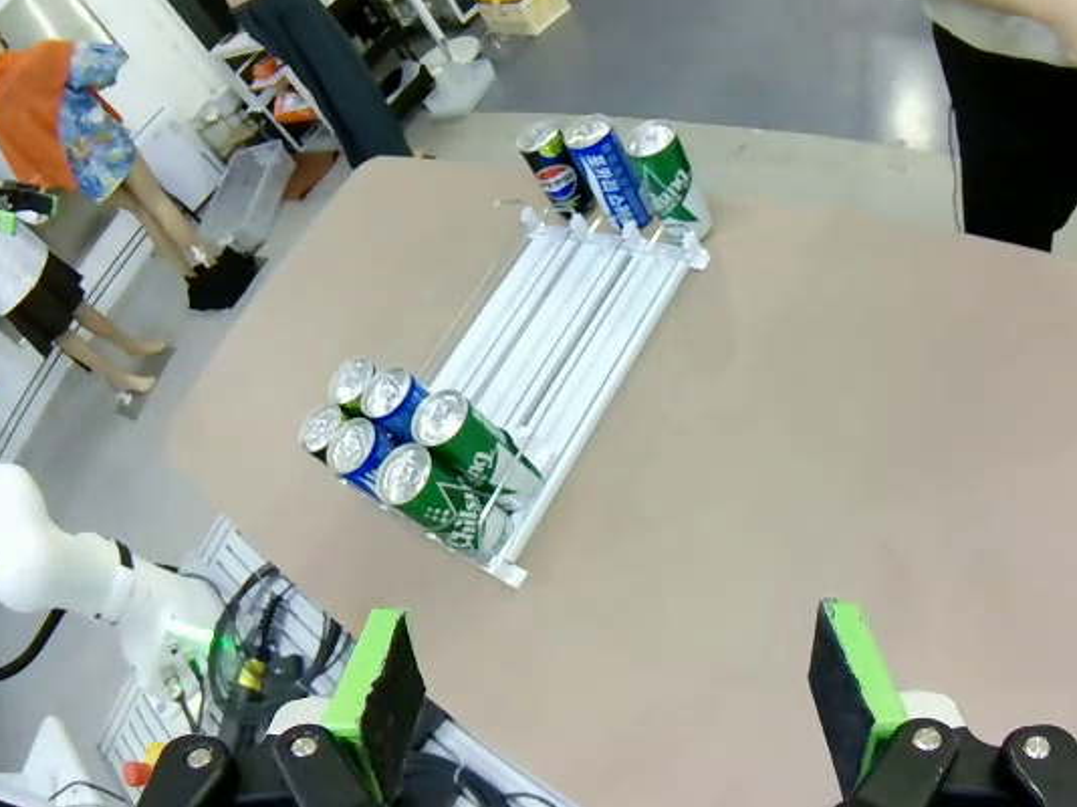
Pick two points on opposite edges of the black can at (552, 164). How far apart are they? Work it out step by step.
Physical size ≈ 11.2 cm
Edge pixels: (532, 126), (577, 212)
Apparent size = √((577 - 532)² + (212 - 126)²) = 97 px
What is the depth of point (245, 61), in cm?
338.9
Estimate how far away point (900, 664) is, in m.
0.475
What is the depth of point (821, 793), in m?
0.447
